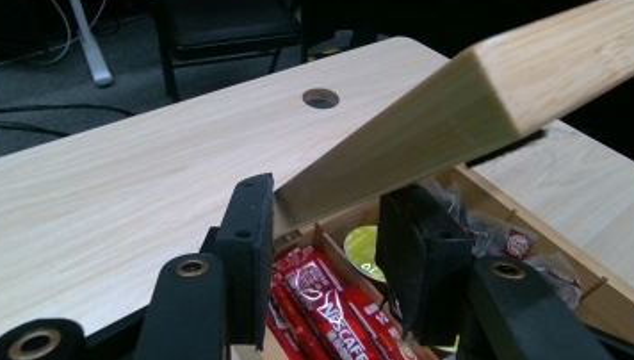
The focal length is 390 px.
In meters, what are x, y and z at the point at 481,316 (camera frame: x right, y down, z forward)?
(0.028, 0.023, 0.067)

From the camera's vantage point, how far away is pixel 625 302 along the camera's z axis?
0.260 metres

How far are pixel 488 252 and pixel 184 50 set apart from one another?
101.8 cm

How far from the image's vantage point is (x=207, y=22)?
1119 mm

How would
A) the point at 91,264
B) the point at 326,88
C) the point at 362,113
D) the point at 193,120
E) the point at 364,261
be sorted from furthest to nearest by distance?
1. the point at 326,88
2. the point at 362,113
3. the point at 193,120
4. the point at 91,264
5. the point at 364,261

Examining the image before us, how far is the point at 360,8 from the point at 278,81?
120.9 centimetres

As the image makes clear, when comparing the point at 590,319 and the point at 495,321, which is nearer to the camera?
the point at 495,321

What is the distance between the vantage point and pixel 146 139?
432 mm

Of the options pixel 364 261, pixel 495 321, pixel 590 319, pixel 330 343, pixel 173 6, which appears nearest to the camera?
pixel 495 321

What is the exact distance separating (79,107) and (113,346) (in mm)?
1694

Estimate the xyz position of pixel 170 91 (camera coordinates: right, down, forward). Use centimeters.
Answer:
(-45.6, -27.4, 118.1)

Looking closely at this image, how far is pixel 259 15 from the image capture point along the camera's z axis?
117.7 cm

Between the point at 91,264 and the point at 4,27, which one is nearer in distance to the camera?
the point at 91,264

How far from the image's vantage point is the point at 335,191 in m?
0.087

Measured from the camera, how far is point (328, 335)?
8.44 inches

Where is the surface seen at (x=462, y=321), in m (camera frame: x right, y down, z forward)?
(0.028, 0.028, 0.077)

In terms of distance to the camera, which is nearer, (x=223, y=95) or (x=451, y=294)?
(x=451, y=294)

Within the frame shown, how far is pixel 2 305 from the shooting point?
282 mm

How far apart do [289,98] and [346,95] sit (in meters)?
0.079

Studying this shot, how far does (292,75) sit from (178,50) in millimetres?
658

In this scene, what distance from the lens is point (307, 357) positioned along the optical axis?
218 millimetres

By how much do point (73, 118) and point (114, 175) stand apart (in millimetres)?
1270

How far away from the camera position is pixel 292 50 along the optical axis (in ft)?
6.136
